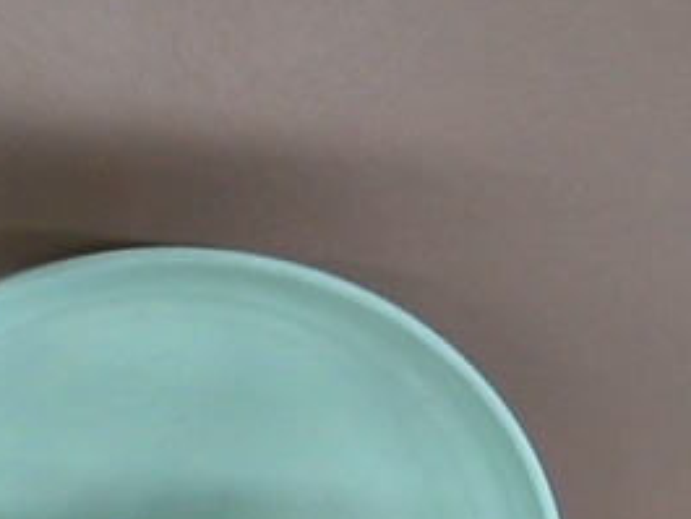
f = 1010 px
- Kindly provide the distance between the green plate located at column 142, row 389 and the surface at column 475, row 212. Use cm.
- 9.5 centimeters
- What's the z-distance of the green plate located at column 142, row 389 from the camera? Use cm.
- 24.9 centimeters
- Which is closest to the camera between the surface at column 162, row 256 and the surface at column 475, row 212?
- The surface at column 162, row 256
